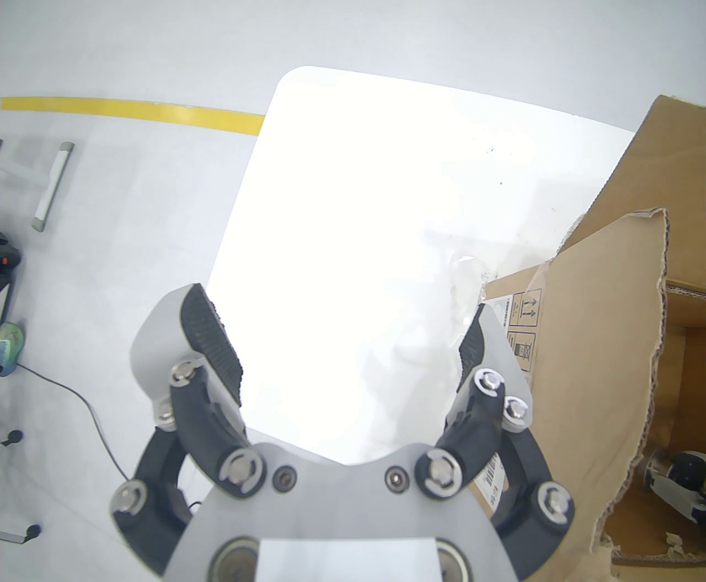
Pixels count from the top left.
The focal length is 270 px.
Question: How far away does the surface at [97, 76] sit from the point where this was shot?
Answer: The surface at [97, 76] sits about 127.2 centimetres away.

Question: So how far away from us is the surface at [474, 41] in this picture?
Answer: 104.8 centimetres.

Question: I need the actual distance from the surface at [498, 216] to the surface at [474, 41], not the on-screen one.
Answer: ~122.9 centimetres

